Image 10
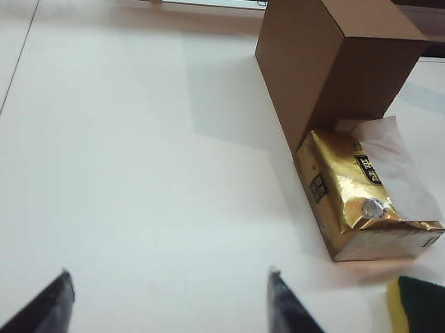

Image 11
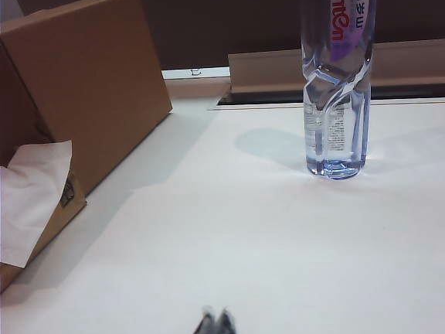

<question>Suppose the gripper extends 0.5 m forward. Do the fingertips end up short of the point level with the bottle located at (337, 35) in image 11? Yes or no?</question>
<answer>no</answer>
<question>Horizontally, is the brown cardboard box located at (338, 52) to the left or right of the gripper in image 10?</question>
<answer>right</answer>
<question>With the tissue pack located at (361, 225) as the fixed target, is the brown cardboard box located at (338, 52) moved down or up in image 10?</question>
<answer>down</answer>
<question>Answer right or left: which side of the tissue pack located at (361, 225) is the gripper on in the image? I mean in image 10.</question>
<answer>left</answer>
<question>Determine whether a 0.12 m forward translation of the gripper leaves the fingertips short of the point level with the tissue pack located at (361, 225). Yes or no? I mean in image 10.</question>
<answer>yes</answer>
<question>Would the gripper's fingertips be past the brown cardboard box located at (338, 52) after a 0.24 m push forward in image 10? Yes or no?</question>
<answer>no</answer>
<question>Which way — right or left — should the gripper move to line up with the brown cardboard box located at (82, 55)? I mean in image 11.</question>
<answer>left</answer>
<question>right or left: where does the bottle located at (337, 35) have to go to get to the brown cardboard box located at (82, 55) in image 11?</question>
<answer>left</answer>
